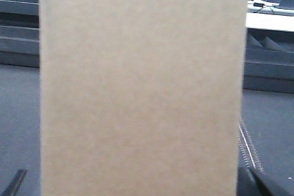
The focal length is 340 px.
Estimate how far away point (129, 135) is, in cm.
8.7
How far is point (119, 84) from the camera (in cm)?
8.6
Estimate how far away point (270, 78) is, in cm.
91.7
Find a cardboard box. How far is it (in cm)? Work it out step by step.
Position in the image: (139, 116)
Edge pixels: (41, 109), (240, 109)
Size in pixels = 240 − 41 = 199 px
True size ≈ 5.0 cm
Depth = focal length × true size ÷ size in pixels = 340 × 5.0 ÷ 199 = 8.5 cm
